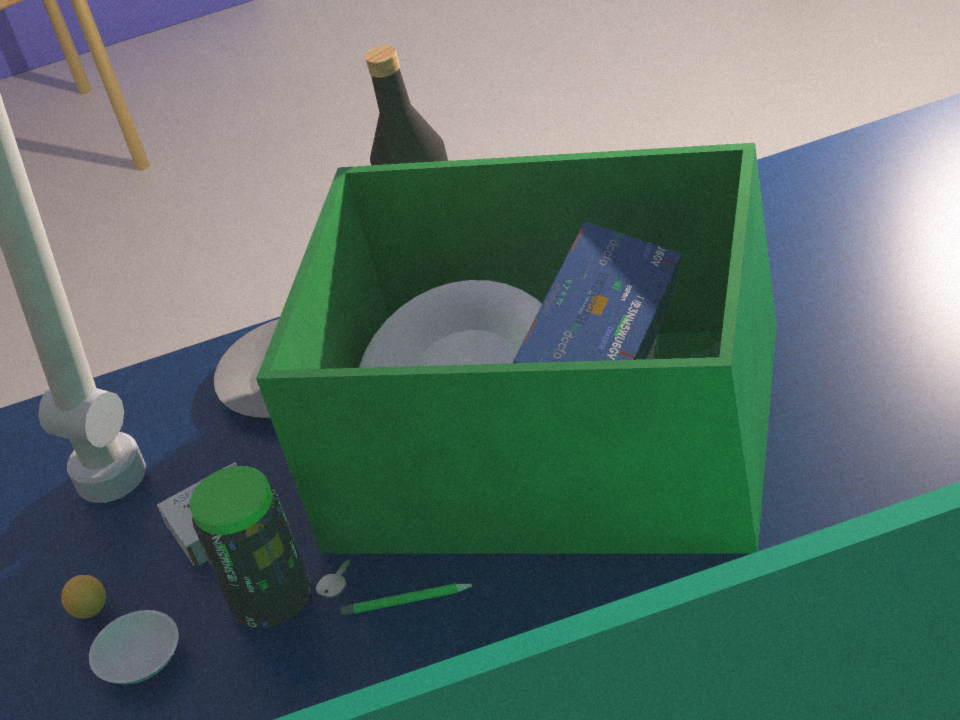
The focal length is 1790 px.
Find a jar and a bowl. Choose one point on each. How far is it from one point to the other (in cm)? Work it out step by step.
Jar: at (250, 546), depth ~ 152.3 cm
Bowl: at (134, 647), depth ~ 160.3 cm
Difference in the image plane ~ 15.1 cm
Depth difference = 160.3 - 152.3 = 8.0 cm
Distance = sqrt(difference in the image plane**2 + depth difference**2) = sqrt(15.1**2 + 8.0**2) = 17.1 cm
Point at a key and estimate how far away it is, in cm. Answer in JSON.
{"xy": [333, 583], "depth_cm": 161.5}
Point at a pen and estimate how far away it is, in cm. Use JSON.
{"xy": [403, 598], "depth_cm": 157.9}
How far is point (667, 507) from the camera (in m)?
1.528
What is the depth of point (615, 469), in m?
1.508
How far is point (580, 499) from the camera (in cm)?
154.0
